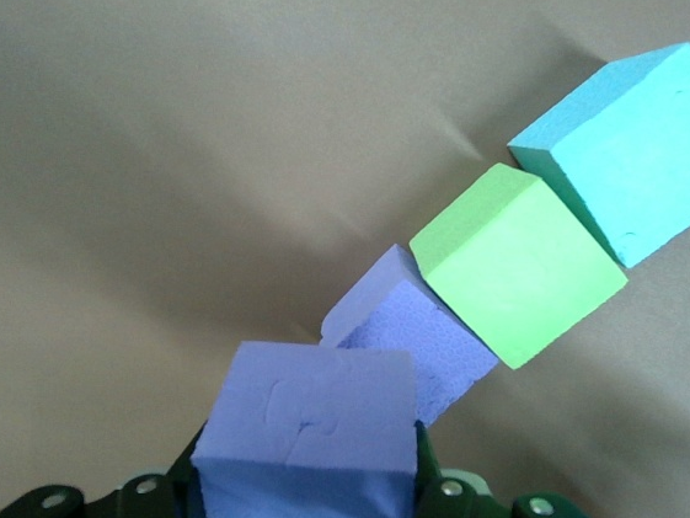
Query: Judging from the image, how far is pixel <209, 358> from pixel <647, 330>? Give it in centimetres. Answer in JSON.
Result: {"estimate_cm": 24.6}
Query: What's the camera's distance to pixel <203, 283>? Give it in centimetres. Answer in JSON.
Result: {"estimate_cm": 26.1}
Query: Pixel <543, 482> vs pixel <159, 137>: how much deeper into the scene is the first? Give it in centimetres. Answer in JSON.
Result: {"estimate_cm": 4.6}
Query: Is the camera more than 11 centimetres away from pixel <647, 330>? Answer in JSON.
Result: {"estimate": true}
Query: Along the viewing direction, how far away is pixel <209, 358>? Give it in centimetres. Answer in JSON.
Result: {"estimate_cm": 27.3}
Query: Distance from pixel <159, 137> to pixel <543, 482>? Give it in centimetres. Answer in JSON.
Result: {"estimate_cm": 29.8}
